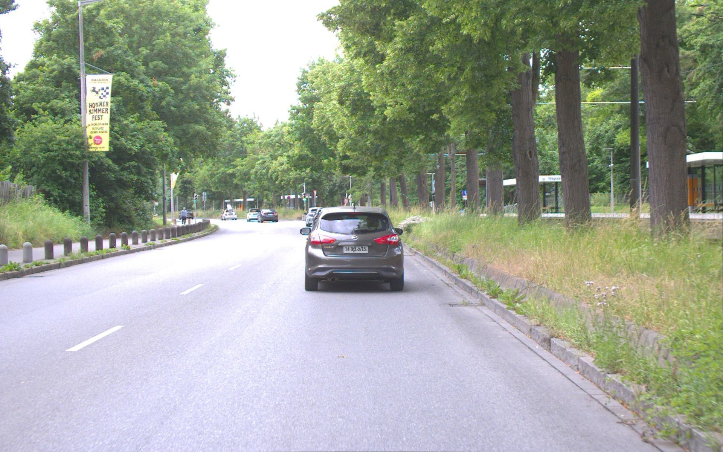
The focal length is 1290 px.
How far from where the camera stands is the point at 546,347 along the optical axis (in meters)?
14.0

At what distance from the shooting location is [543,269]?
18530 mm

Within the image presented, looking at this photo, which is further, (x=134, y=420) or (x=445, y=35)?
(x=445, y=35)

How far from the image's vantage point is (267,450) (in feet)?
26.7

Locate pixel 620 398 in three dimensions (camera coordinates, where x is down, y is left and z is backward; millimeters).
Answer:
(1304, -1941, -9582)

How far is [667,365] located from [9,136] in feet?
118

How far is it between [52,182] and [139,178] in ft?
16.7

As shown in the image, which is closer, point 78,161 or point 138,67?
point 78,161

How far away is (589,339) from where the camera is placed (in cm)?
1235

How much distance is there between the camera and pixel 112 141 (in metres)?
60.2

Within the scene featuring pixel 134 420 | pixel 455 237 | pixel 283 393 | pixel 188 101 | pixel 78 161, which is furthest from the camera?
pixel 188 101

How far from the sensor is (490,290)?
21.1 m

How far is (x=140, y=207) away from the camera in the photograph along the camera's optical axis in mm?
70979

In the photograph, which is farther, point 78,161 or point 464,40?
point 78,161

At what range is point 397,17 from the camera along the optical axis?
18.8 m

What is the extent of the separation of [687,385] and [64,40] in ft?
199

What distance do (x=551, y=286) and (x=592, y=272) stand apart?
82.9 inches

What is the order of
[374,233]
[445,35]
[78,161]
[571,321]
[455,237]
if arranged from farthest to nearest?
[78,161] > [455,237] > [445,35] > [374,233] > [571,321]

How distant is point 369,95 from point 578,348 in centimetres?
3568

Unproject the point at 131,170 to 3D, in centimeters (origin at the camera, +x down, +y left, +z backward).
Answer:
(-249, 1117, -6349)

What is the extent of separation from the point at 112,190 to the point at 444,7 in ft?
144

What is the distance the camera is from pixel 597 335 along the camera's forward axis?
39.6ft

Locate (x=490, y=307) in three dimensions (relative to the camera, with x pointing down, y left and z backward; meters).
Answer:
(1.31, -2.02, -19.80)
